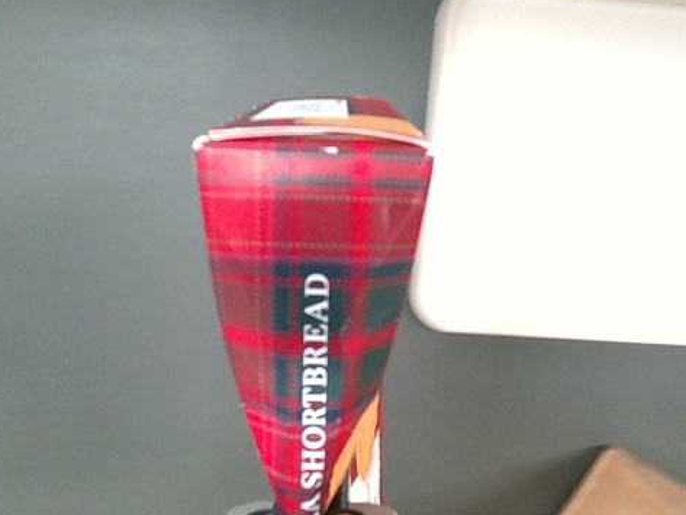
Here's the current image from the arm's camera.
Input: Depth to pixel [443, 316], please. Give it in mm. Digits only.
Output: 460
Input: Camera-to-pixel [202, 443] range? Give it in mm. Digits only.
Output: 479
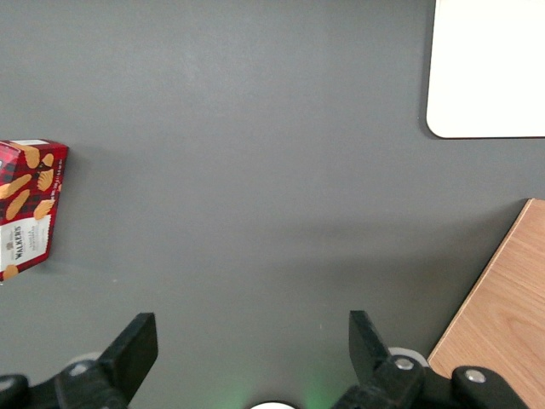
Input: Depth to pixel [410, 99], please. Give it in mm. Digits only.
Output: 526
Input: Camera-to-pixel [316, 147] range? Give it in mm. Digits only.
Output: 544
